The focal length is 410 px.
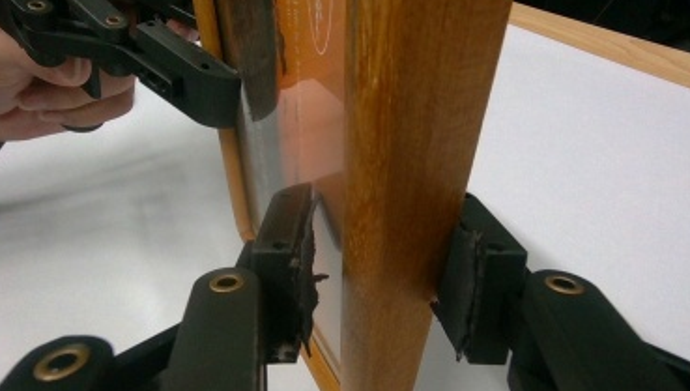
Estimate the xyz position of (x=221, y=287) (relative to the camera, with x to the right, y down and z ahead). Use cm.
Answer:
(-2.1, 1.5, 6.7)

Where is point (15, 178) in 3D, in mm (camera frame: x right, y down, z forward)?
(-275, -14, 327)

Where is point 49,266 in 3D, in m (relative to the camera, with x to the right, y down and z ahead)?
(-0.188, 0.045, 0.249)

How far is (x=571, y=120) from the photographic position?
28.3 centimetres

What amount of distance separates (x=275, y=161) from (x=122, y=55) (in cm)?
6.8

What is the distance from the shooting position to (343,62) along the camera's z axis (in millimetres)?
66

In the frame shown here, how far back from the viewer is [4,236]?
27.5 centimetres

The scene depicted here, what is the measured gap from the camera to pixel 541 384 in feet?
0.214

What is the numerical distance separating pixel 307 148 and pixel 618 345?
65 mm

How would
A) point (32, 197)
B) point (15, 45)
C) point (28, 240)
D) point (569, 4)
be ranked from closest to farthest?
point (15, 45)
point (28, 240)
point (32, 197)
point (569, 4)

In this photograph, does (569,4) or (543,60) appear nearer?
(543,60)

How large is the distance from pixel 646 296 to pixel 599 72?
0.206 metres

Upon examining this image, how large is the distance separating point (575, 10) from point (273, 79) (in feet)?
4.813

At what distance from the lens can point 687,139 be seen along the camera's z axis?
0.255 m

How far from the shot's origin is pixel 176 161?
1.031 ft

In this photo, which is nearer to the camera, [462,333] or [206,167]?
[462,333]

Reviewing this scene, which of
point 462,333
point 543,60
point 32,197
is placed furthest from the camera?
point 543,60

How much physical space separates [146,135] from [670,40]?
5.470ft

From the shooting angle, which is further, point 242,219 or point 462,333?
point 242,219

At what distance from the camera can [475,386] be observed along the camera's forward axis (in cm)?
16.8

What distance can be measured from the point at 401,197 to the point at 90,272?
244mm

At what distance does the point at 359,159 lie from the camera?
6.4 cm

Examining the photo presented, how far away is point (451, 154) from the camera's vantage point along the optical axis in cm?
6.9
